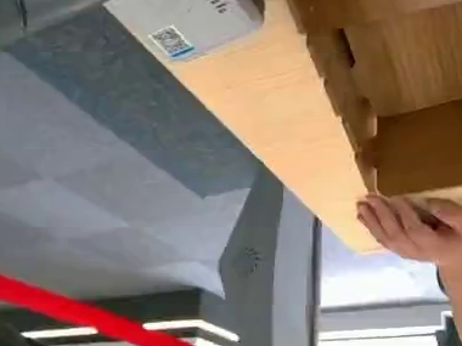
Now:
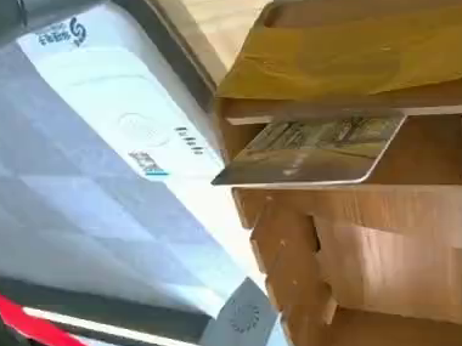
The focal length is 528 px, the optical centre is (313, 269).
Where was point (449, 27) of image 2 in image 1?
out of view
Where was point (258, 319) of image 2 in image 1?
[258, 259]
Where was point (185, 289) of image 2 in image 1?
[172, 268]
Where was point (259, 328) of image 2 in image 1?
[262, 267]
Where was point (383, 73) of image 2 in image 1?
out of view
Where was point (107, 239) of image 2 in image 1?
[83, 239]
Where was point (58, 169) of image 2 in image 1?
[16, 178]
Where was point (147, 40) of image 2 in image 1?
out of view
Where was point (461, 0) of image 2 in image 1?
out of view
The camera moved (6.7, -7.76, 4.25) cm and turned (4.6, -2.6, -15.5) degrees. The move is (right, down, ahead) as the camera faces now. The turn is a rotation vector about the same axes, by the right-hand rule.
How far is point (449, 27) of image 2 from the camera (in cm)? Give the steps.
In image 1: out of view, so can't triangulate
Estimated depth ≈ 18.6 cm
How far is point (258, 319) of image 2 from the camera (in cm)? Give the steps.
In image 1: (258, 259)
Lens distortion: small
Corrected for the turn = (258, 259) rotated by (-4.6, 2.6, 15.5) degrees = (281, 290)
Parallax in y = 290 - 319 = -29 px
Pixels from centre = 290 - 269 = 21 px
Depth = (focal length · move down - pixels from centre · move ahead) / parallax = (528 · (-7.76) - 21 · 4.25) / (-29) = (-4097.28 - 89.25) / (-29) = -4186.53 / (-29) = 144.4 cm
